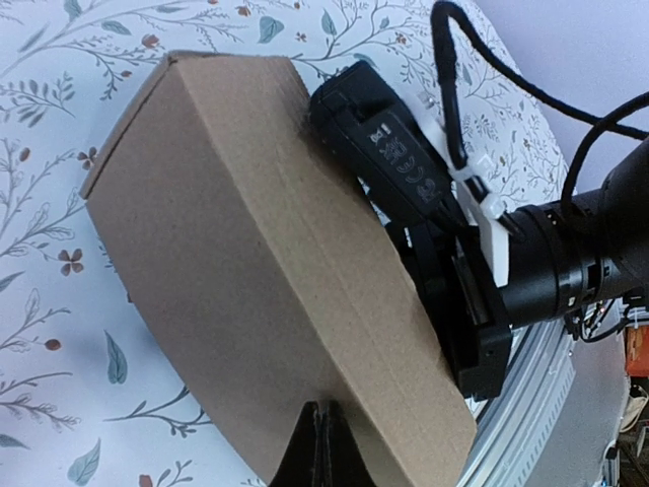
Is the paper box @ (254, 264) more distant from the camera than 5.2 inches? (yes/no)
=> No.
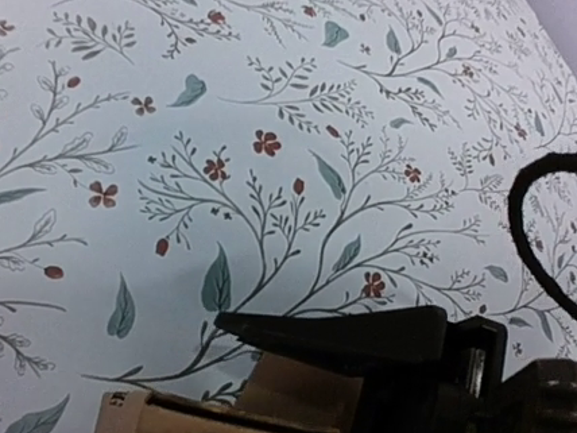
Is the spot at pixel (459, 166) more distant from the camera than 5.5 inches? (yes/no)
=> Yes.
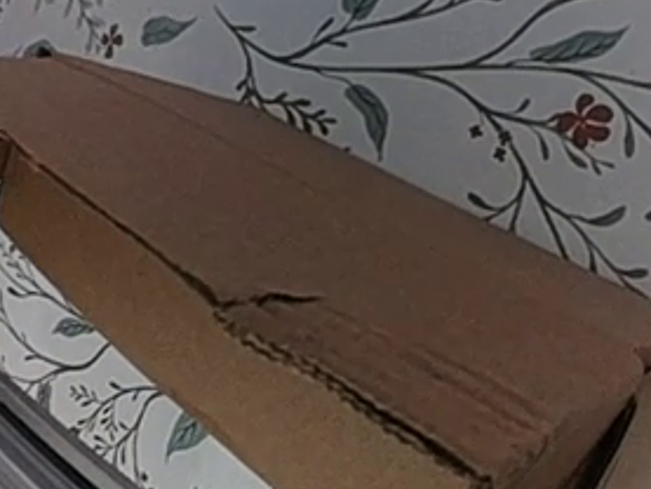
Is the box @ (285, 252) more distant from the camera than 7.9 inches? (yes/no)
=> No.
